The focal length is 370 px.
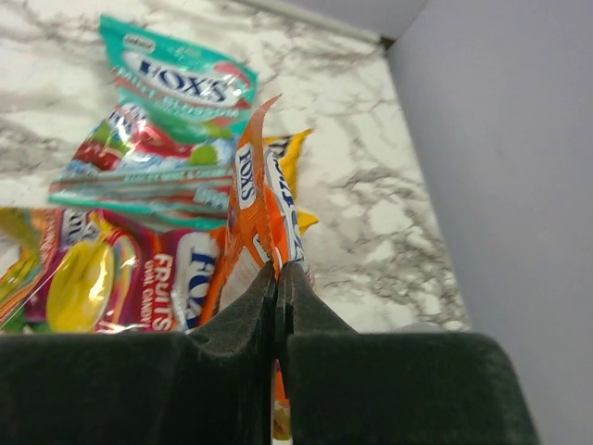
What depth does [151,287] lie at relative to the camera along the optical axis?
0.681 ft

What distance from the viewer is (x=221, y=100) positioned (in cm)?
31.6

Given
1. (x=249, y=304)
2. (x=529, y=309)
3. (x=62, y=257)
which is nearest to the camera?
(x=249, y=304)

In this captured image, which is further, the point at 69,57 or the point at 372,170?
the point at 372,170

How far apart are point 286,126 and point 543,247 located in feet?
0.92

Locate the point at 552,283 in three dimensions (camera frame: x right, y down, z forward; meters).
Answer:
(0.239, 0.055, 0.339)

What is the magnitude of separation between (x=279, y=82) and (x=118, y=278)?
0.28 m

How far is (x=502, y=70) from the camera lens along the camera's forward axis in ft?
1.30

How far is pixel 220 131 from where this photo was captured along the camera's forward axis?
0.951ft

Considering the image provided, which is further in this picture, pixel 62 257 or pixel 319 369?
pixel 62 257

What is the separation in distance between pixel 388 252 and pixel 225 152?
0.19 meters

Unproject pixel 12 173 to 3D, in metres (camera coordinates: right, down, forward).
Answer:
(-0.196, -0.035, 0.248)

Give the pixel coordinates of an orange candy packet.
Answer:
[264, 185]

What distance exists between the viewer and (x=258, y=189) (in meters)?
0.16

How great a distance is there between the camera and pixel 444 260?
0.40 metres

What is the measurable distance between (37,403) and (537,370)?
0.42m

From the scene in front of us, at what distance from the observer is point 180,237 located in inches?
8.86

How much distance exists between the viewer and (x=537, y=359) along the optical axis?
13.62 inches
